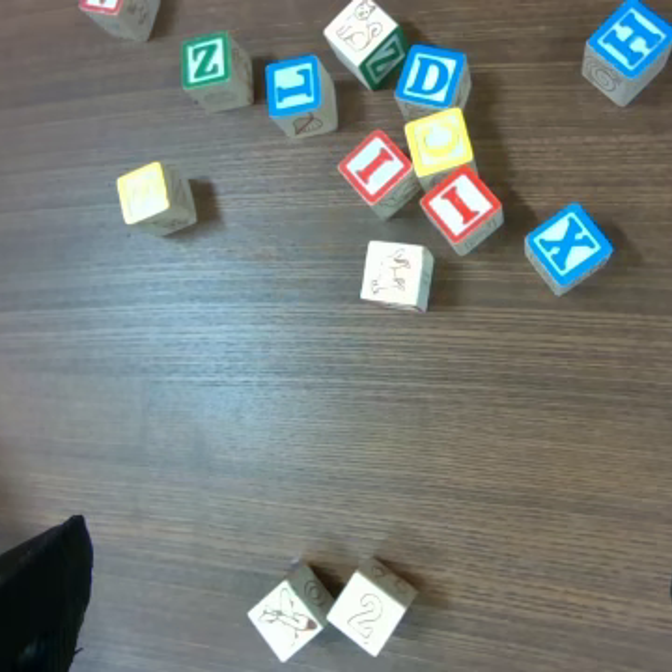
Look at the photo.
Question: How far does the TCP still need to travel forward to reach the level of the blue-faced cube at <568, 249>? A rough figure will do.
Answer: 8 in

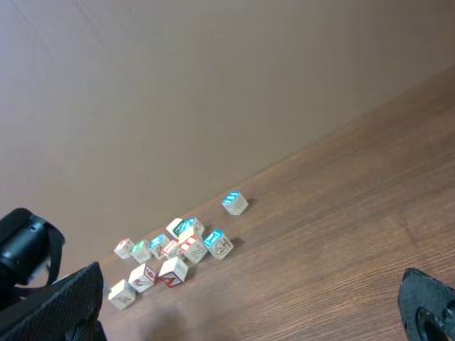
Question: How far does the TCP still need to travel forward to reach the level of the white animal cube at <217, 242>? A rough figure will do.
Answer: 12 in

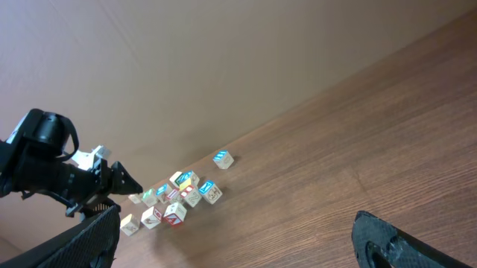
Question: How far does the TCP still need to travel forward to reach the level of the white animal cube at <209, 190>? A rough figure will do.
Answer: 12 in

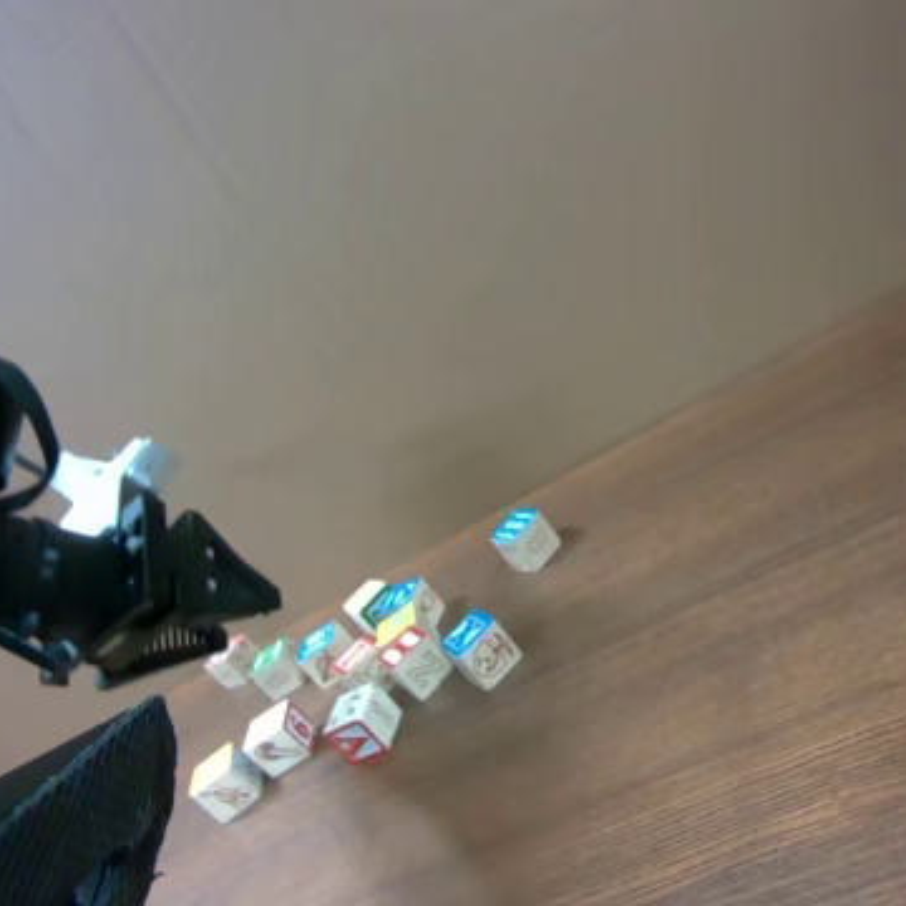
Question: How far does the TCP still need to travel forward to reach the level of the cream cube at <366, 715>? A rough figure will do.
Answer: 11 in

